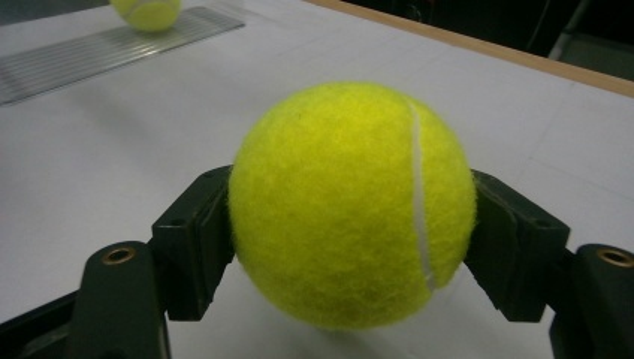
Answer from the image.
The span of the tennis ball at (353, 189) from edge to edge is 46 millimetres.
